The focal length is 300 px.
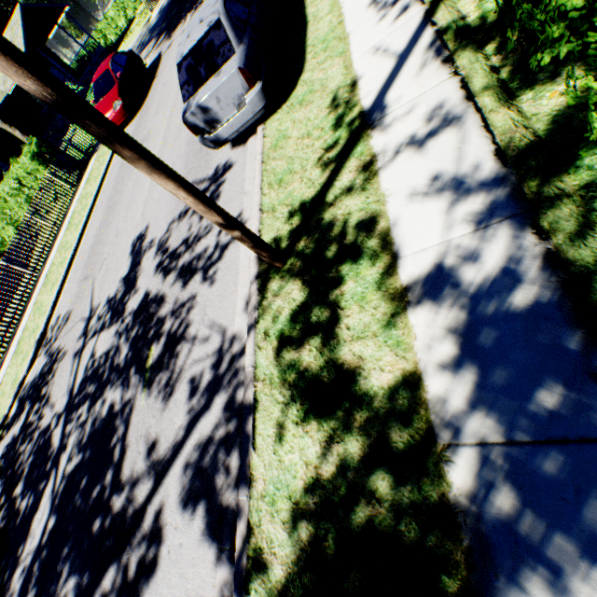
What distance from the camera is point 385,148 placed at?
381 cm

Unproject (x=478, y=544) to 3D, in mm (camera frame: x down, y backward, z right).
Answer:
(1641, -1993, 1199)

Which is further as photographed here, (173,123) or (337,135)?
(173,123)

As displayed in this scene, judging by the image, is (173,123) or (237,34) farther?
(173,123)

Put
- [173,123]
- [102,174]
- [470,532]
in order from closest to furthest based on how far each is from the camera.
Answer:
[470,532] < [173,123] < [102,174]

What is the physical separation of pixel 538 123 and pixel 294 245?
285 cm

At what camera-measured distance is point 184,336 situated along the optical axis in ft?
16.4

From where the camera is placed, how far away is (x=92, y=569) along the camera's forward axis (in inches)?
164

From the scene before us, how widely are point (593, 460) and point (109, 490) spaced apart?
582cm

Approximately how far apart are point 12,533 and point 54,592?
2387 mm

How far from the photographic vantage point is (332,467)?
8.89 ft

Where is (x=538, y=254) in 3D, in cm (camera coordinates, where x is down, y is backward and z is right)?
(-36, -241, 194)

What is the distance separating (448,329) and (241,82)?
210 inches

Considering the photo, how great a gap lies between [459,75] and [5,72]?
14.2ft

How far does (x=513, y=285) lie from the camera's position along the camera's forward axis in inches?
95.7

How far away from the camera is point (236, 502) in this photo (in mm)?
3283

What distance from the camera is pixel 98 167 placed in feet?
44.8

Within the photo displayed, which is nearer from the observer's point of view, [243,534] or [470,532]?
[470,532]

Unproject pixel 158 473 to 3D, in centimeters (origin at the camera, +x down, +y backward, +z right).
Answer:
(243, -414, -195)

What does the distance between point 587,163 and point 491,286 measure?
134cm

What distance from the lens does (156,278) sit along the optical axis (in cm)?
638

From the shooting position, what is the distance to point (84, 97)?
29.5 m

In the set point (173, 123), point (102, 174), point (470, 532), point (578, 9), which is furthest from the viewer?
point (102, 174)
